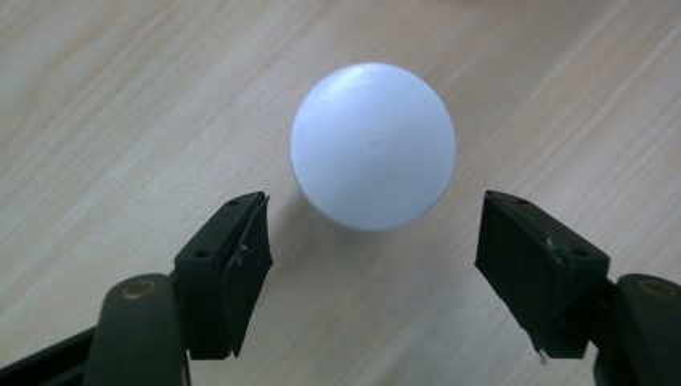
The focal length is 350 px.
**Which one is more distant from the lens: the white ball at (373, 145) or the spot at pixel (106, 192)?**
spot at pixel (106, 192)

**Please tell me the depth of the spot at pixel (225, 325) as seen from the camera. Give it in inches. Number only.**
2.7

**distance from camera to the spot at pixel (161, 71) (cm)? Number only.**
12.8

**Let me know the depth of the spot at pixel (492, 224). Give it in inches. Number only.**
3.7

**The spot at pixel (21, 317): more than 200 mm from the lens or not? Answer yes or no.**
No.

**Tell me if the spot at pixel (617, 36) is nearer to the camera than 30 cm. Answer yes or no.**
Yes.

